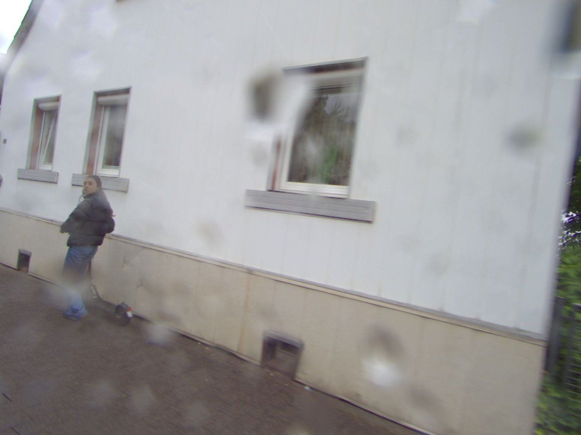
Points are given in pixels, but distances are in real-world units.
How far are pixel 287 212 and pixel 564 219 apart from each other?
2177mm

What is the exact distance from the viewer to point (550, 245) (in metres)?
2.57

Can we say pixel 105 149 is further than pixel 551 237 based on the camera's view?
Yes

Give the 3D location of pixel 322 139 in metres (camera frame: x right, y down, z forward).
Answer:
(0.36, -0.87, 4.15)

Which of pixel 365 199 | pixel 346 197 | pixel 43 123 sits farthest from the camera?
pixel 43 123

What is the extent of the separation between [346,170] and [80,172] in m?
4.26

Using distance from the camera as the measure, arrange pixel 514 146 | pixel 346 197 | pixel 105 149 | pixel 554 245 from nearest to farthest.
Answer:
1. pixel 554 245
2. pixel 514 146
3. pixel 346 197
4. pixel 105 149

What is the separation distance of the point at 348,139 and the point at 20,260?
20.0ft

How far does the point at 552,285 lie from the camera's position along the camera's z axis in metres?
2.53

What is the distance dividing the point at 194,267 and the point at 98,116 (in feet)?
10.6

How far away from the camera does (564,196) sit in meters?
2.58

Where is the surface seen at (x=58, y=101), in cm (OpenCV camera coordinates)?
(-410, -198, 620)

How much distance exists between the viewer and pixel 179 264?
14.0 ft

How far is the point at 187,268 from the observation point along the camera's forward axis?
163 inches

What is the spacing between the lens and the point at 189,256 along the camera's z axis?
4230mm

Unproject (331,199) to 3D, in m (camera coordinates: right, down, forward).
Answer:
(0.38, -0.16, 3.41)

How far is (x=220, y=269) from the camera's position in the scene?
3.90 m

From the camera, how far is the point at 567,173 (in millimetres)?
2567

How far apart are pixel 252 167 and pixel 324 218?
3.39 ft

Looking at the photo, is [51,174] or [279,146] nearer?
[279,146]

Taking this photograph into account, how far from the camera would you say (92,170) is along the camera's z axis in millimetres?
5629

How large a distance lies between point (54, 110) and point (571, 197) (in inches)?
296

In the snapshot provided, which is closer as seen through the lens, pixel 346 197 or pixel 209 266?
pixel 346 197
